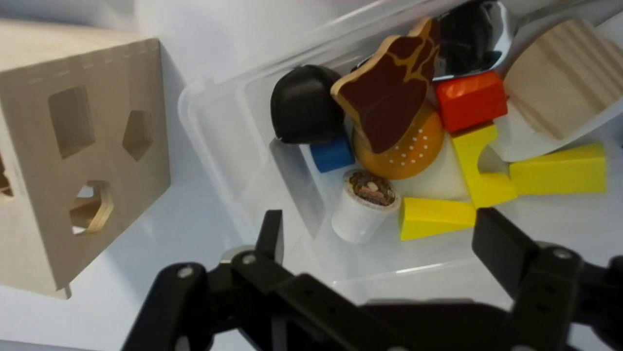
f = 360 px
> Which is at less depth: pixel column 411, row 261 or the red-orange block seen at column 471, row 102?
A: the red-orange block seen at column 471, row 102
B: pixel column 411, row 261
A
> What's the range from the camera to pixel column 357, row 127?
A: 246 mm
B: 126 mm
A
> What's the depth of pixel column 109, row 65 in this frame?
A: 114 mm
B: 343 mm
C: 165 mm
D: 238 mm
D
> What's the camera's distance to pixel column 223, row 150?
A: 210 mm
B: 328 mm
B
